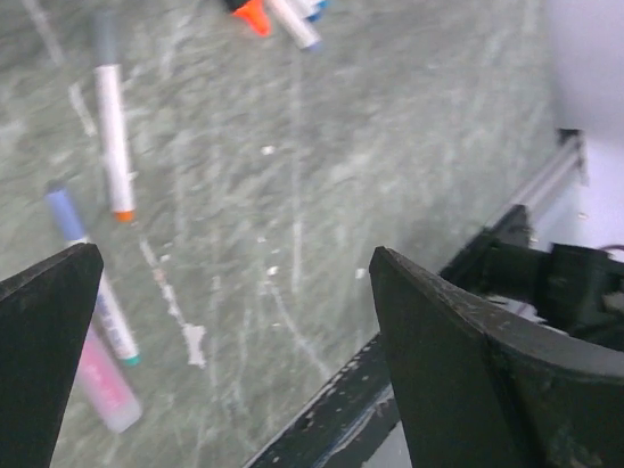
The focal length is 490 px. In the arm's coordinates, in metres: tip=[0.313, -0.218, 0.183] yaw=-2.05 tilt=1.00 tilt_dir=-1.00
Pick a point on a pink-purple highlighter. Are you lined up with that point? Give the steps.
Pink-purple highlighter: pixel (103, 382)
Spot straight below the gripper: (66, 211)
Offset right in the image ~ 0.021 m
Offset up in the image ~ -0.105 m
Image right, in the arm's axes = (cos(yaw), sin(yaw)) = (cos(-2.05), sin(-2.05)) = (-0.461, -0.887)
Image up, in the arm's axes = (-sin(yaw), cos(yaw)) = (0.887, -0.461)
Move = offset right * image right + offset up * image up = 0.021 * (-0.461, -0.887) + (-0.105) * (0.887, -0.461) = (-0.103, 0.030) m
Goal = tip + move = (0.313, -0.218) + (-0.103, 0.030) = (0.210, -0.188) m
Distance to move = sqrt((-0.103)**2 + 0.030**2) = 0.107 m
Lined up (within 0.02 m)? 0.107 >= 0.02, so no
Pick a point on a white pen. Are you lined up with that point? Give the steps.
White pen: pixel (105, 41)
Spot straight below the gripper: (66, 211)
Offset right in the image ~ 0.024 m
Offset up in the image ~ 0.098 m
Image right, in the arm's axes = (cos(yaw), sin(yaw)) = (cos(-2.05), sin(-2.05)) = (-0.461, -0.887)
Image up, in the arm's axes = (-sin(yaw), cos(yaw)) = (0.887, -0.461)
Move = offset right * image right + offset up * image up = 0.024 * (-0.461, -0.887) + 0.098 * (0.887, -0.461) = (0.076, -0.066) m
Goal = tip + move = (0.313, -0.218) + (0.076, -0.066) = (0.389, -0.284) m
Distance to move = sqrt(0.076**2 + (-0.066)**2) = 0.101 m
Lined up (within 0.02 m)? 0.101 >= 0.02, so no
